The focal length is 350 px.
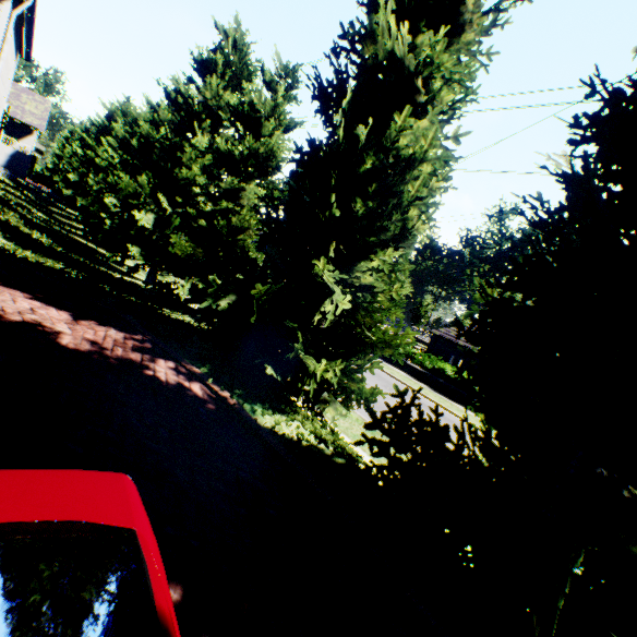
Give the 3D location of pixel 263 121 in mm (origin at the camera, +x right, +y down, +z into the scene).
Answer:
(-1744, -6220, 11004)

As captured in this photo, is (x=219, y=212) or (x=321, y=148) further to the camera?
(x=219, y=212)

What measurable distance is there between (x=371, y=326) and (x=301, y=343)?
1734 millimetres

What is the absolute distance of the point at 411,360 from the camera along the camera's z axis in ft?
85.3

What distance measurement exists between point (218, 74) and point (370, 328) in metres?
13.5

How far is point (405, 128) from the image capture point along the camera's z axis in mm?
6956

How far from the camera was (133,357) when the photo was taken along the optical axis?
5.92 m

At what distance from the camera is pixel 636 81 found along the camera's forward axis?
3.73m

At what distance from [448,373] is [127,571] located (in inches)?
949

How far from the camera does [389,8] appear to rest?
5.87m

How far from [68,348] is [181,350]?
81.9 inches

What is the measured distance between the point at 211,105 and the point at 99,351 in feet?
43.2

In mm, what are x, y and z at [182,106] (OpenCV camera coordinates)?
(-5612, -8751, 14341)

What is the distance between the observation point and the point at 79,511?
186 centimetres

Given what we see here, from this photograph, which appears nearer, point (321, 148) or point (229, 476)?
point (229, 476)

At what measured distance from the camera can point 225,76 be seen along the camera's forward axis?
1464cm

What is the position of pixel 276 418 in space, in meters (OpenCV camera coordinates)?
(-0.76, 1.81, 6.33)

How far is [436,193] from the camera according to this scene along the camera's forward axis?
6795 mm

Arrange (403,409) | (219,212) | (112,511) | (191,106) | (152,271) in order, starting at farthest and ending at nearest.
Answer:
(152,271), (191,106), (219,212), (403,409), (112,511)

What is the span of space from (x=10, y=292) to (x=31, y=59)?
702 inches

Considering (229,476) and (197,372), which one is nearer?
(229,476)

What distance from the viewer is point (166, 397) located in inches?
208

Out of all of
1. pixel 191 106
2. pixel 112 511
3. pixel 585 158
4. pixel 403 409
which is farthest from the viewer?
pixel 191 106
